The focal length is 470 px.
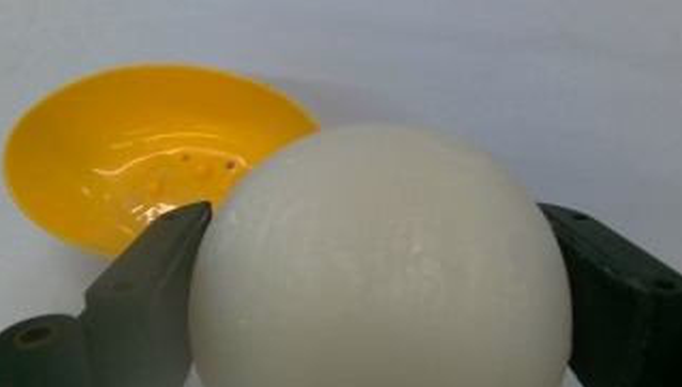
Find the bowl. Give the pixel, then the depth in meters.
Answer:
(148,155), 0.192 meters

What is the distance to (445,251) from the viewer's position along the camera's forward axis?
7.1cm

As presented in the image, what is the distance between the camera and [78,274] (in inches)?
8.09

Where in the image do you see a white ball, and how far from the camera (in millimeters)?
(379, 293), 68 millimeters

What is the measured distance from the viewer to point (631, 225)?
7.34 inches

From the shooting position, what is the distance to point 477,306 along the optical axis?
0.227 ft

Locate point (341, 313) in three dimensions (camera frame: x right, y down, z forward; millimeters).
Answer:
(0, 18, 68)

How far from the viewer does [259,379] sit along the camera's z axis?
7.0 centimetres

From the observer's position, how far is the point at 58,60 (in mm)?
260

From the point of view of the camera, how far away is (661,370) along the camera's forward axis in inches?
2.68

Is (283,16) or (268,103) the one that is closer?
(268,103)

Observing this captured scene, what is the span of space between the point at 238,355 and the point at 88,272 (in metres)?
0.166

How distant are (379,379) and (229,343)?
24 mm

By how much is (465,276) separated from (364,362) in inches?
0.77

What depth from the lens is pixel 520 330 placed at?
0.071 m

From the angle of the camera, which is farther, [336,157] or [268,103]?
[268,103]

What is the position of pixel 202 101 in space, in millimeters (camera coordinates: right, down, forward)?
(-55, -36, 183)

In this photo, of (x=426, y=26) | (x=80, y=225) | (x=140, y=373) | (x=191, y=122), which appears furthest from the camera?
(x=426, y=26)

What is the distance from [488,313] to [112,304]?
0.178 feet
